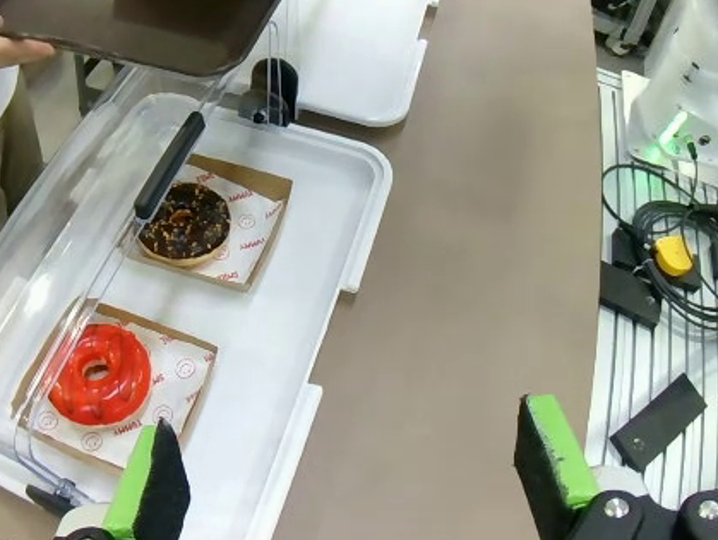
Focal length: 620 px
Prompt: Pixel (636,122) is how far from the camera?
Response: Roughly 102.6cm.

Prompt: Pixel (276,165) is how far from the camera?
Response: Roughly 67.3cm.

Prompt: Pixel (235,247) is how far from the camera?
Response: Roughly 59.3cm.

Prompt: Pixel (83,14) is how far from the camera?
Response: Roughly 47.9cm.

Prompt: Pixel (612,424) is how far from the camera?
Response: Roughly 72.7cm.

